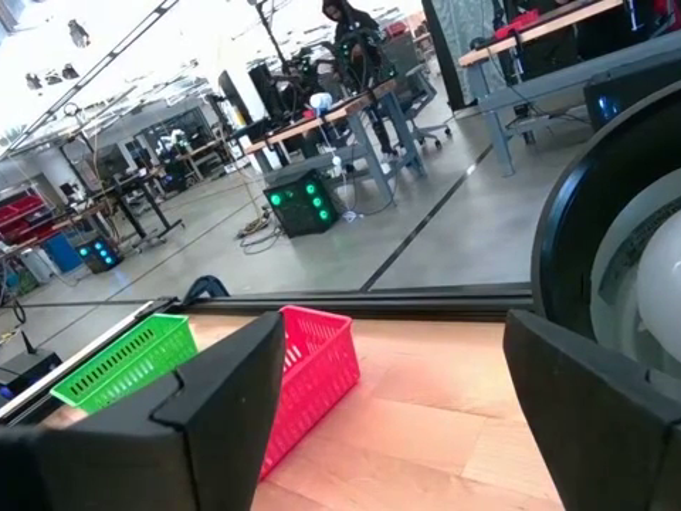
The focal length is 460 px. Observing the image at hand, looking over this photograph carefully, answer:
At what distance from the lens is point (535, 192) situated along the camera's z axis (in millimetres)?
2657

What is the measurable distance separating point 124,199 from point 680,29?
5.20m

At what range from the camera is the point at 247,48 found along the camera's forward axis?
4.78m

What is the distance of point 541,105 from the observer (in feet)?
9.97

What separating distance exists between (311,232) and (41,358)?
211.0 centimetres

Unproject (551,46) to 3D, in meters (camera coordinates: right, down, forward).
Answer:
(1.247, -1.237, 2.649)

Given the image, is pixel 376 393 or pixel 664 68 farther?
pixel 664 68

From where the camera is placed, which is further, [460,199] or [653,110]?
[460,199]

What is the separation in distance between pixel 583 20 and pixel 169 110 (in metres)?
4.31

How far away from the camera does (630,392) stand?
0.07 metres

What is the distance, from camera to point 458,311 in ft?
1.36

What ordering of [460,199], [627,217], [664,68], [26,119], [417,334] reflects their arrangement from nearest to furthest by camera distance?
1. [627,217]
2. [417,334]
3. [664,68]
4. [460,199]
5. [26,119]

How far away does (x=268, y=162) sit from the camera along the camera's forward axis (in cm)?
405.6

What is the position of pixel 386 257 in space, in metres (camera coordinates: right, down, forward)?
(0.281, 0.012, 2.770)

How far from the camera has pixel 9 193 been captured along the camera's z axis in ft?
16.97

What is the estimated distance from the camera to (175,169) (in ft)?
17.98

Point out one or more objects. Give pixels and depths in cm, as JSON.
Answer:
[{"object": "green basket", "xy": [134, 361], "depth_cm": 55.5}, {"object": "red basket", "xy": [309, 361], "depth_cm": 36.1}]

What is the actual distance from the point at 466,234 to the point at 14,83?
477.8cm
